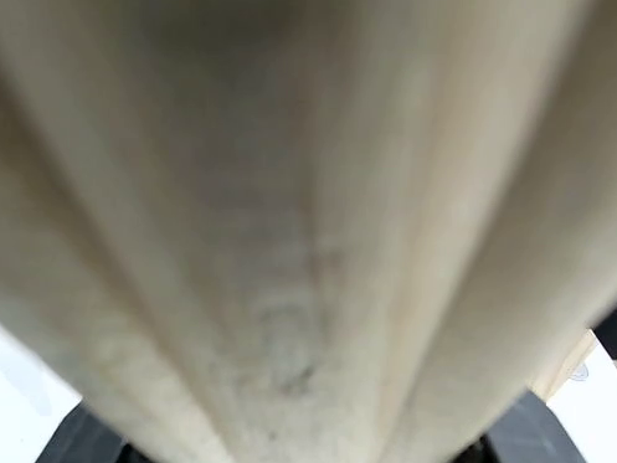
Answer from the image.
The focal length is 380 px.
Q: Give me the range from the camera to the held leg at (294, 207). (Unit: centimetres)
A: 4.0 cm
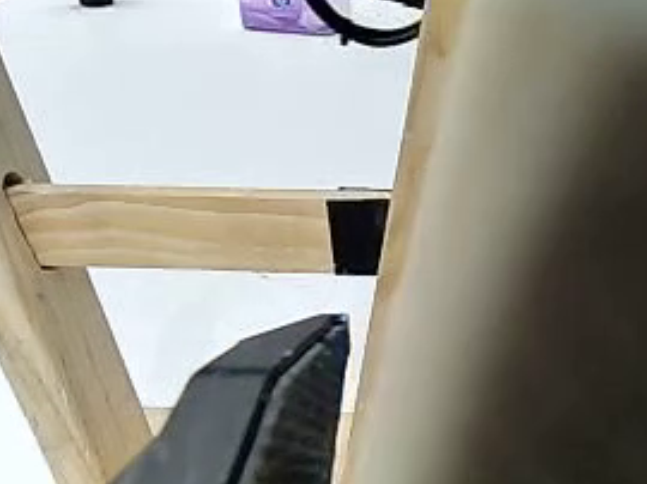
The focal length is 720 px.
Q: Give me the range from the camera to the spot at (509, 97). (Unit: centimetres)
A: 3.5 cm
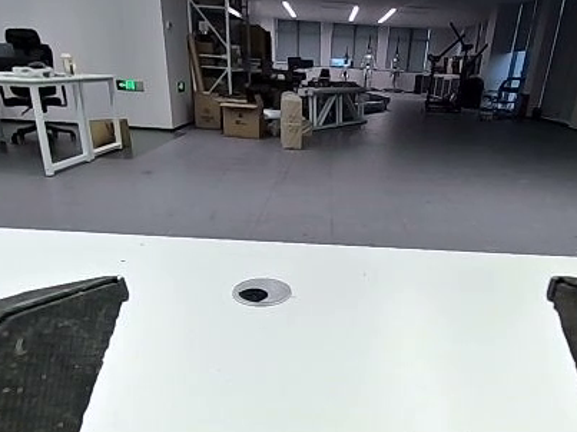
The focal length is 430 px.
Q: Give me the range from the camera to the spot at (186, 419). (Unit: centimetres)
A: 27.9 cm
